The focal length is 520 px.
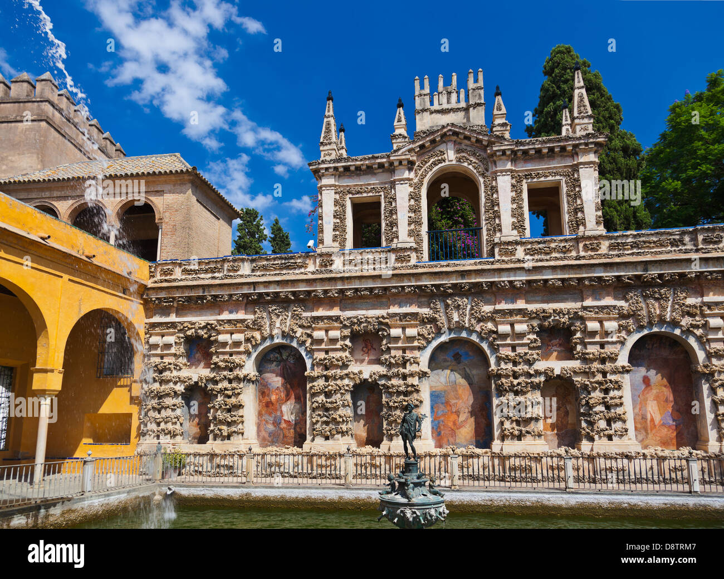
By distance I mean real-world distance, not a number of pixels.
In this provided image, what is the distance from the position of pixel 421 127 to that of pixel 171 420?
53.9ft

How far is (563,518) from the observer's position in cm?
1426

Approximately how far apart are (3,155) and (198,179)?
531 inches

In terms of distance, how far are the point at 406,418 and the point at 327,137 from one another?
608 inches

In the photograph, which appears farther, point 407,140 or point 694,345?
point 407,140

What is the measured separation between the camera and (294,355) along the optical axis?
68.9 ft

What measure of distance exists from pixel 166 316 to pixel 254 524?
1112 cm

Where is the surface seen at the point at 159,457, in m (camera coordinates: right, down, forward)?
(-6.73, 5.57, 17.19)

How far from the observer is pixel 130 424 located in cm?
2155

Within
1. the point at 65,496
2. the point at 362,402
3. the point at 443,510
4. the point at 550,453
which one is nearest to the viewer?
the point at 443,510

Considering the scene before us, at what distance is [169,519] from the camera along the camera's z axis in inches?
579

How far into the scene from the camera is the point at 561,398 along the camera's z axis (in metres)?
18.8

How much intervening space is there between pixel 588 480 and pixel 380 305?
30.2ft

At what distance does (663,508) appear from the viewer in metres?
14.1

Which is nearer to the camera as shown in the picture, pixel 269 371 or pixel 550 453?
pixel 550 453

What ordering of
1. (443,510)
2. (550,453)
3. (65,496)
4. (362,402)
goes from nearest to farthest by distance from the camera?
(443,510), (65,496), (550,453), (362,402)

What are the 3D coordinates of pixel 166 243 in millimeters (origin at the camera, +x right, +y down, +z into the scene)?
(-9148, -2166, 24234)

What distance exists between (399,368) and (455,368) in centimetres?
215

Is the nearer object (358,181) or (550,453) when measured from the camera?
(550,453)

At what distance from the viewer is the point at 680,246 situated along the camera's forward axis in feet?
61.3

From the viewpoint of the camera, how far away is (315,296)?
2058cm

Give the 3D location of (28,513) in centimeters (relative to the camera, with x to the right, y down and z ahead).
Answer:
(-802, 539, 1245)

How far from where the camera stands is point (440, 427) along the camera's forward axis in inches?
757
